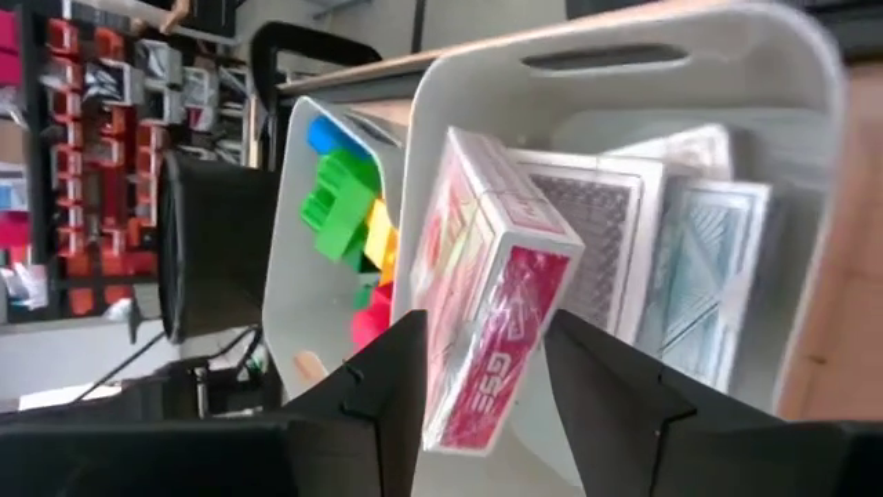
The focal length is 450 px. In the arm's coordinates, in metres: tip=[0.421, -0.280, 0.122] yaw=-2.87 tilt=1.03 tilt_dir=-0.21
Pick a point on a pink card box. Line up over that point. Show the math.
Pink card box: at (491, 311)
Going straight down, the gripper lands at: (486, 328)
Gap right in the image ~ 0.003 m
Gap up in the image ~ 0.004 m
Image right, in the arm's axes = (cos(yaw), sin(yaw)) = (cos(-2.87), sin(-2.87)) = (-0.963, -0.268)
Image up, in the arm's axes = (-sin(yaw), cos(yaw)) = (0.268, -0.963)
Move = gap right * image right + gap up * image up = 0.003 * (-0.963, -0.268) + 0.004 * (0.268, -0.963) = (-0.002, -0.005) m
Target = tip + move = (0.421, -0.280) + (-0.002, -0.005) = (0.419, -0.285) m
Length of the move = sqrt((-0.002)**2 + (-0.005)**2) = 0.005 m
Lined up before moving (within 0.02 m)? 0.005 < 0.02, so yes
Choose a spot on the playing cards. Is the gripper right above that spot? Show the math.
Playing cards: at (690, 276)
Going straight down, the gripper lands at: (486, 328)
Gap right in the image ~ 0.015 m
Gap up in the image ~ 0.012 m
Image right, in the arm's axes = (cos(yaw), sin(yaw)) = (cos(-2.87), sin(-2.87)) = (-0.963, -0.268)
Image up, in the arm's axes = (-sin(yaw), cos(yaw)) = (0.268, -0.963)
Move = gap right * image right + gap up * image up = 0.015 * (-0.963, -0.268) + 0.012 * (0.268, -0.963) = (-0.011, -0.016) m
Target = tip + move = (0.421, -0.280) + (-0.011, -0.016) = (0.410, -0.296) m
Length of the move = sqrt((-0.011)**2 + (-0.016)**2) = 0.019 m
Lined up (within 0.02 m)? 0.019 < 0.02, so yes
